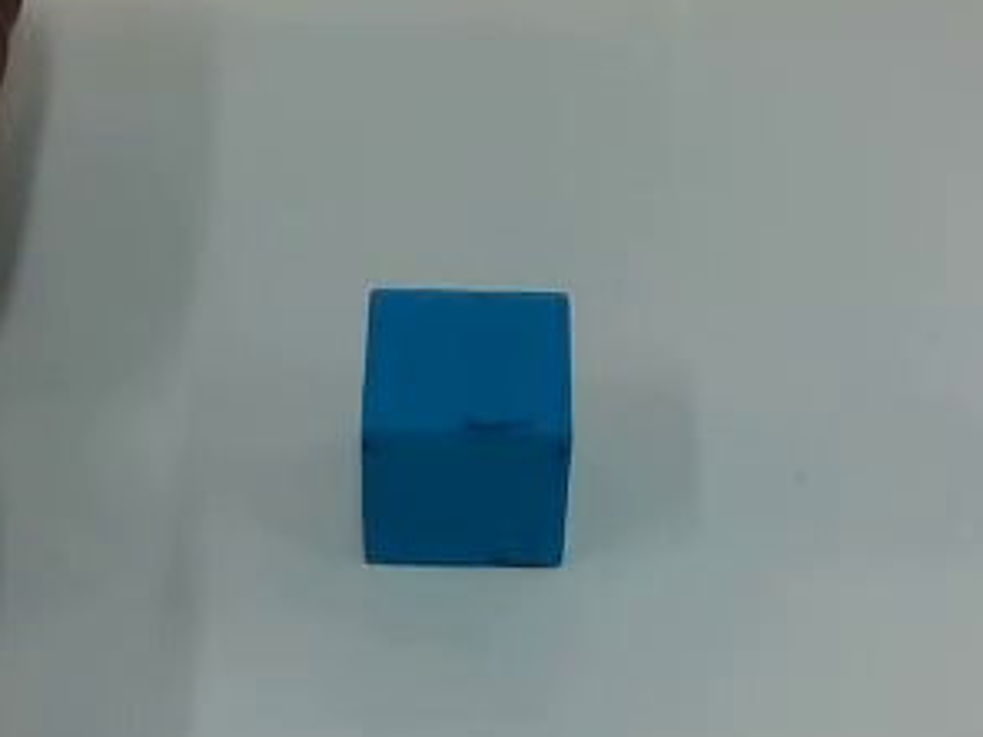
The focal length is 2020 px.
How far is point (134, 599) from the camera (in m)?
0.49
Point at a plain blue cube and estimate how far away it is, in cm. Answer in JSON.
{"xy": [463, 366], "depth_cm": 47.5}
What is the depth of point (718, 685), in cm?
47.5
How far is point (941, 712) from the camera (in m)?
0.47
